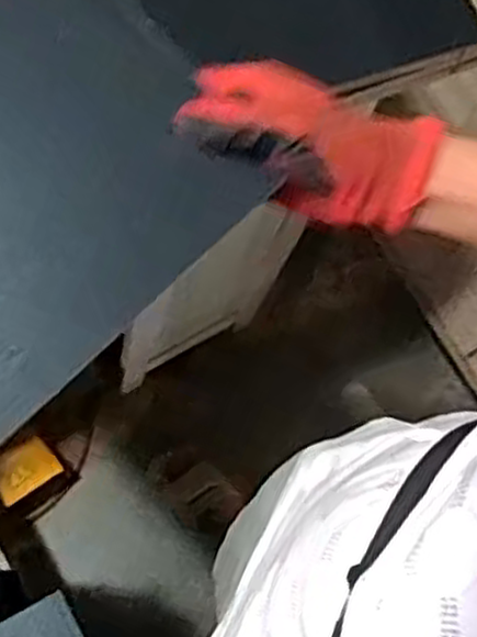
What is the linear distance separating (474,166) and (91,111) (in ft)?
0.722

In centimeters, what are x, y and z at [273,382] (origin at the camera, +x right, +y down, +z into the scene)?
(6.0, 12.3, 154.3)

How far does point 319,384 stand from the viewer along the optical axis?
1547 millimetres

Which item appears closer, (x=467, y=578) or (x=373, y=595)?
(x=467, y=578)

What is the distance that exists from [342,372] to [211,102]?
110.4 centimetres

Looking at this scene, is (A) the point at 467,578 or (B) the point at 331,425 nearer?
(A) the point at 467,578

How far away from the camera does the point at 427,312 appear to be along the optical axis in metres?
1.483

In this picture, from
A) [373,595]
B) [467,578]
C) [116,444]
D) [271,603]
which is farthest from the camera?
[116,444]

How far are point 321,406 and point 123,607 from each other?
1.706 feet

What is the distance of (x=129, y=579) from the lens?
1346 millimetres

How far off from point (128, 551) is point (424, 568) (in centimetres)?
110.0

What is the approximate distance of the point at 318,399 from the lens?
155.4 cm

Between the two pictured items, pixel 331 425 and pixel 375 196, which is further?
pixel 331 425

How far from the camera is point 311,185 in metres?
0.490

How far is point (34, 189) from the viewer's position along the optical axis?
18.73 inches

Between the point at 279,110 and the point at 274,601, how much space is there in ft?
0.905

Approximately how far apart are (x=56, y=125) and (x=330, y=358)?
1.093 m

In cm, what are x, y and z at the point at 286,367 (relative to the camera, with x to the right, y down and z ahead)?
(8.3, 9.4, 153.3)

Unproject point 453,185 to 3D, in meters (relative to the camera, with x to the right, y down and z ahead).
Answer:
(0.117, -0.072, 0.491)

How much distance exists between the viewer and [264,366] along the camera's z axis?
1.531 m

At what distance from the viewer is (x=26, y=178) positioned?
0.476 meters

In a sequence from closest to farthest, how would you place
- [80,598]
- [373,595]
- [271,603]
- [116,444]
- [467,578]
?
[467,578] → [373,595] → [271,603] → [80,598] → [116,444]

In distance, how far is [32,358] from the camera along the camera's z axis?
1.494 feet
